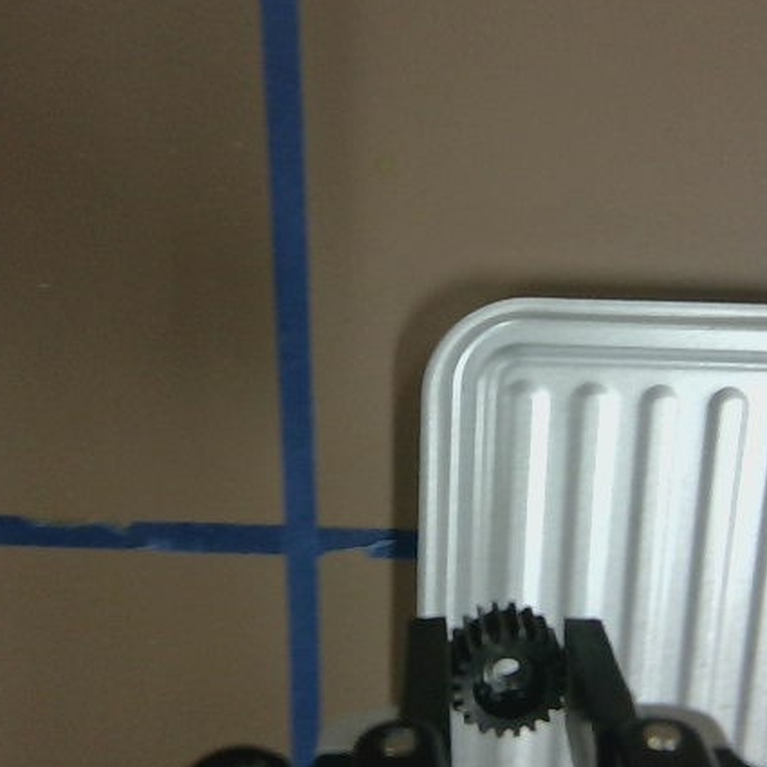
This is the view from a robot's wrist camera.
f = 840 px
Should the camera swing left or right to bring the gear toward the centre of the view? Return JSON.
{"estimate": "right"}
In a left-to-right scan of the image, is the gear met before or after the midpoint? Return JSON.
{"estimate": "after"}
